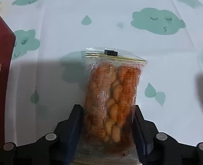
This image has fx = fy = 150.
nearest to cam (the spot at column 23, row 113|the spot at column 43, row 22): The spot at column 23, row 113.
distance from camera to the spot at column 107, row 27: 15.6 cm.
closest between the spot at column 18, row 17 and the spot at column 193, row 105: The spot at column 193, row 105.
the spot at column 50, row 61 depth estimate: 14.5 cm.
